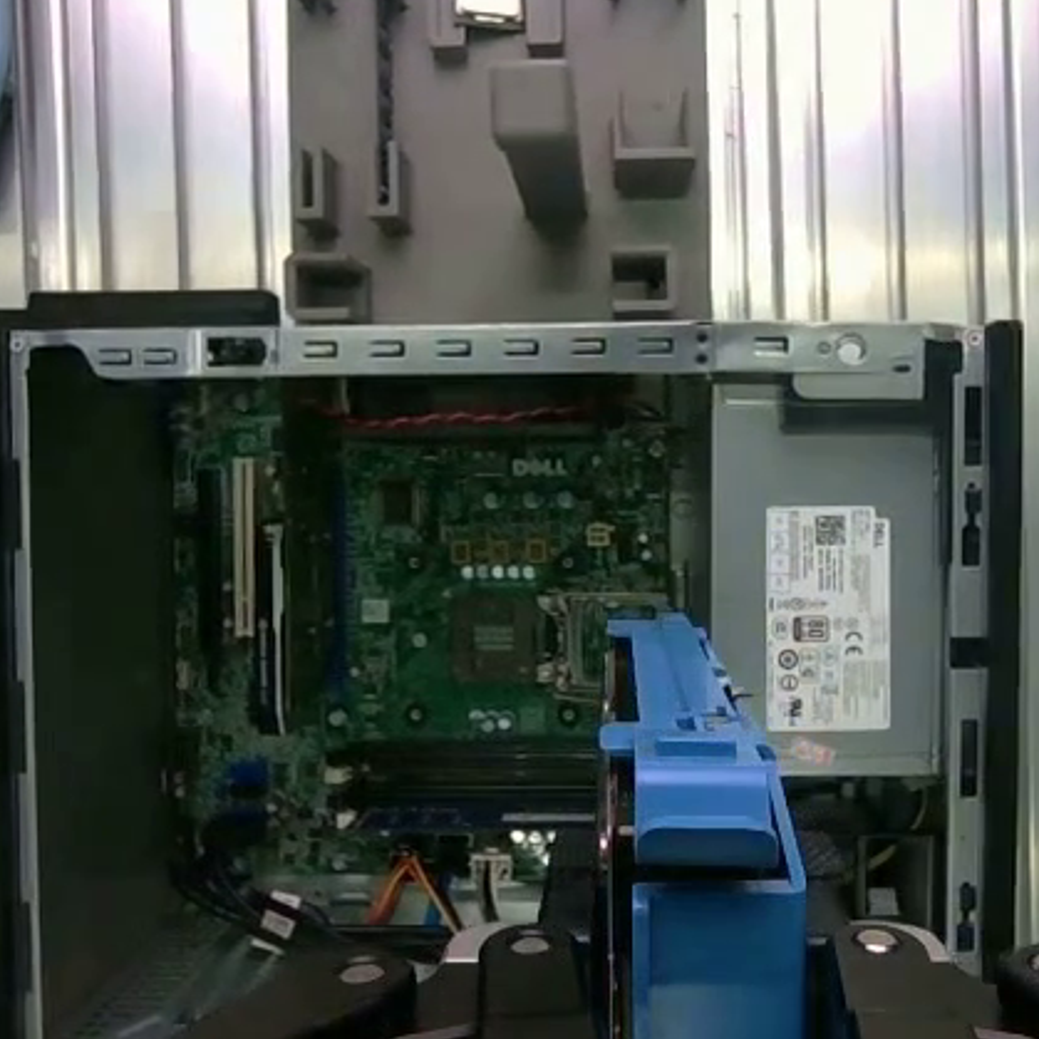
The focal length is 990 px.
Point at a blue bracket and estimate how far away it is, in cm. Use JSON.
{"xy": [717, 866], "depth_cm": 12.5}
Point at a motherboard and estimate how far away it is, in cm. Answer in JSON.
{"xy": [405, 581], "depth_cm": 48.0}
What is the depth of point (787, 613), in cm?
33.9
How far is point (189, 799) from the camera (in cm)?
47.8
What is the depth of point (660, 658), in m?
0.214
